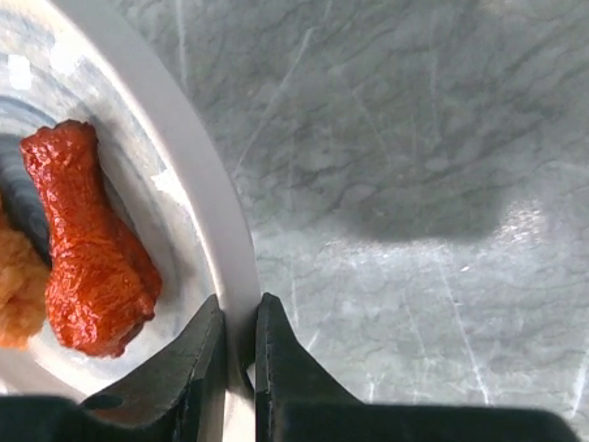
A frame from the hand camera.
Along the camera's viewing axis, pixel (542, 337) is 0.213 m out.
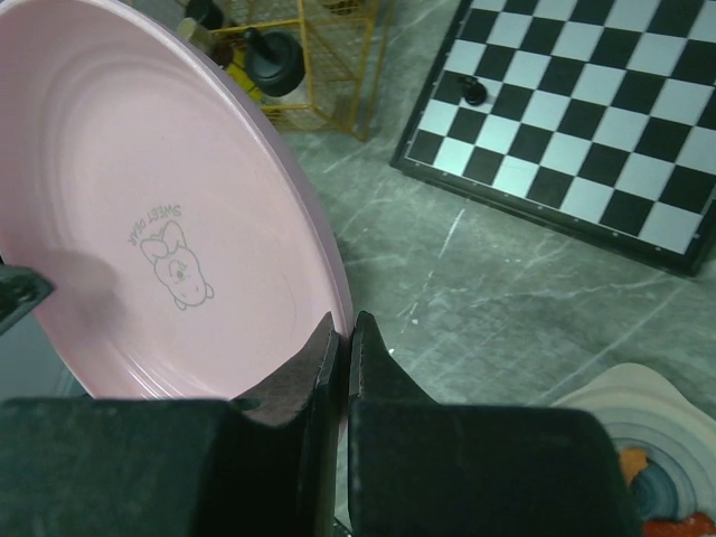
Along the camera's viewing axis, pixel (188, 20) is 0.445 m out.
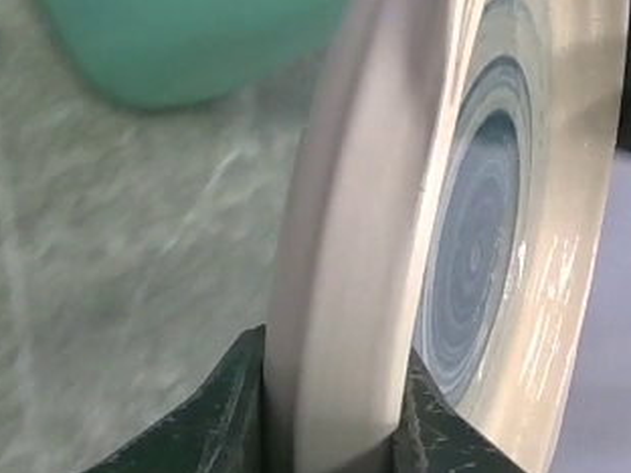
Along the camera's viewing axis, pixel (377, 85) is 0.098 m out.
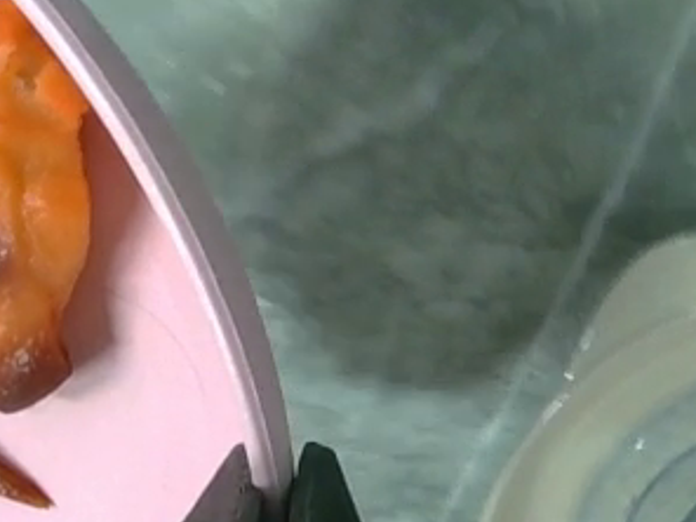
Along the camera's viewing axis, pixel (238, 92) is 0.290 m out.
